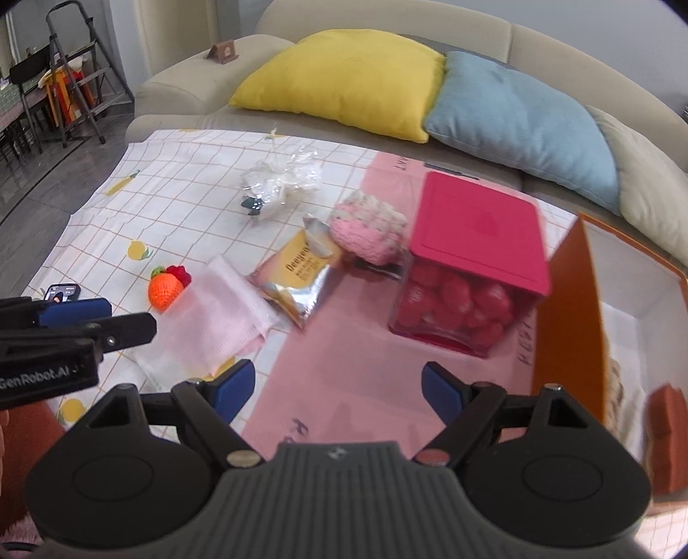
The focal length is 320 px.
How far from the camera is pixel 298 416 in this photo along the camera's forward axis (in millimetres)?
275

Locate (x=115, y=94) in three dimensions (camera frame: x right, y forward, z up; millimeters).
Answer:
(-1635, 1594, 1421)

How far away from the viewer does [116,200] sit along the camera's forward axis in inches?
18.08

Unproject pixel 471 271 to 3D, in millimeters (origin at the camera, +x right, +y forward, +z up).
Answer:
(98, 226, 13)

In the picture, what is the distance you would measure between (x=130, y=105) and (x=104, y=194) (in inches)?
78.19

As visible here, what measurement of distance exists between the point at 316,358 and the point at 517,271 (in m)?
0.198

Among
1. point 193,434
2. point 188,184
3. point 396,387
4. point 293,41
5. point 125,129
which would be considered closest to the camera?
point 193,434

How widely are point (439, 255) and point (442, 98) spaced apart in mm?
441

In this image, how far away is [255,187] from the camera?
37.8 cm

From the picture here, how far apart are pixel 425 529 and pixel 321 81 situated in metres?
0.661

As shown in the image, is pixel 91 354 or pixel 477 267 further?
pixel 477 267

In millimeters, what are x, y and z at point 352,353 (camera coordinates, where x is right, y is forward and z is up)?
(13, 312, -62)

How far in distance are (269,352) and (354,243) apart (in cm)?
13.9

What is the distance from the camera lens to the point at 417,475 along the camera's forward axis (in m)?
0.048

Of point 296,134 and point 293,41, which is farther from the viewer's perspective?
point 293,41

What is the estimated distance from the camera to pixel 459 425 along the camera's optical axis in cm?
7.0

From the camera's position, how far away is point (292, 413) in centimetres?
27.6

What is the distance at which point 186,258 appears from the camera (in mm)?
378

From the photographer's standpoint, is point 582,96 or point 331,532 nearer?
point 331,532

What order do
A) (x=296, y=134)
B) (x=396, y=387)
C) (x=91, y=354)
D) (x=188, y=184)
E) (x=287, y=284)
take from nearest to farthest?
(x=91, y=354) < (x=396, y=387) < (x=287, y=284) < (x=188, y=184) < (x=296, y=134)

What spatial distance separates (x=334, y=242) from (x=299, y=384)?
150 millimetres

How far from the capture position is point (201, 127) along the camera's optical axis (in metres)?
0.652

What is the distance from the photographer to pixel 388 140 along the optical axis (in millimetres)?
552
